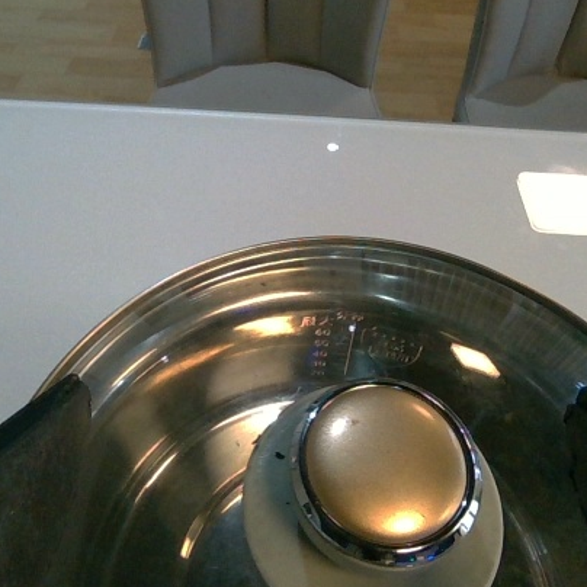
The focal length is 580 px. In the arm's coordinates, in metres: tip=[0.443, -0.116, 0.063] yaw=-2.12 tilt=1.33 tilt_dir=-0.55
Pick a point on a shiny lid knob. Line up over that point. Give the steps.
Shiny lid knob: at (390, 471)
Going straight down, the gripper lands at: (305, 494)
Offset right in the image ≈ 0.018 m
Offset up in the image ≈ 0.004 m
Image right, in the arm's axes = (cos(yaw), sin(yaw)) = (cos(-2.12), sin(-2.12)) = (-0.522, -0.853)
Image up, in the arm's axes = (-sin(yaw), cos(yaw)) = (0.853, -0.522)
Move = offset right * image right + offset up * image up = 0.018 * (-0.522, -0.853) + 0.004 * (0.853, -0.522) = (-0.006, -0.017) m
New position = tip + move = (0.443, -0.116) + (-0.006, -0.017) = (0.437, -0.133) m
Distance to move = sqrt((-0.006)^2 + (-0.017)^2) = 0.018 m
Already lined up (within 0.02 m)? 0.018 < 0.02, so yes
